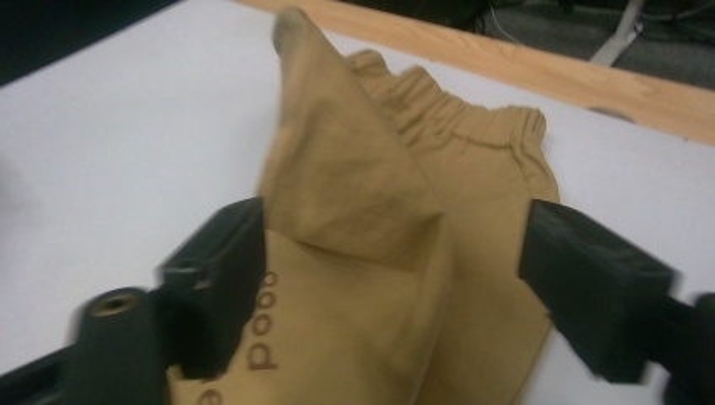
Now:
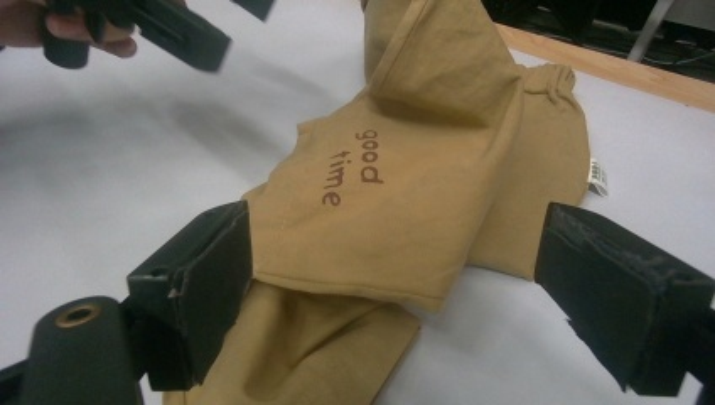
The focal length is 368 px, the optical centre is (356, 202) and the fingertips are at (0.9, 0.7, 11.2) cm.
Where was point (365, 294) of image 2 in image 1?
out of view
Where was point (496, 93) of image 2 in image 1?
[414, 235]
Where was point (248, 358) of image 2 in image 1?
out of view
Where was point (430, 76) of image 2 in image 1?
[322, 222]
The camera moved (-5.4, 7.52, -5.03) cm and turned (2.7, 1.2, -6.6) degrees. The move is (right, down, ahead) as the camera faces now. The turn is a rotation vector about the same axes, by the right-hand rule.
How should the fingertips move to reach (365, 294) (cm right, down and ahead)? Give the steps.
Same point in image 1: out of view, so can't triangulate
Estimated depth ~ 15.0 cm
Right of the camera = (x - centre x) * depth / focal length = (365 - 356) * 15.0 / 368 = 0.4 cm
Down from the camera = (y - centre y) * depth / focal length = (294 - 202) * 15.0 / 368 = 3.8 cm
Offset = (right, down, depth) - fingertips = (0.4, 3.8, 15.0) - (0.9, 0.7, 11.2) = (-0.5, 3.1, 3.8) cm
Would closing now pinch that exact spot? no
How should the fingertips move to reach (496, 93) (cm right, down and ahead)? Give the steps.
Same point in image 1: (414, 235)
Lens distortion: small
With the camera's turn undone = (414, 235) rotated by (-2.7, -1.2, 6.6) degrees = (401, 258)
Disparity in y = 258 - 93 = 165 px
Pixels from centre = 258 - 202 = 56 px
Depth = (focal length * move down - pixels from centre * move ahead) / disparity = (368 * 7.52 - 56 * (-5.03)) / 165 = (2767.36 - (-281.68)) / 165 = 3049.04 / 165 = 18.5 cm
Right of the camera = (x - centre x) * depth / focal length = (496 - 356) * 18.5 / 368 = 7.0 cm
Down from the camera = (y - centre y) * depth / focal length = (93 - 202) * 18.5 / 368 = -5.5 cm
Offset = (right, down, depth) - fingertips = (7.0, -5.5, 18.5) - (0.9, 0.7, 11.2) = (6.1, -6.2, 7.3) cm
Would closing now pinch that exact spot? no
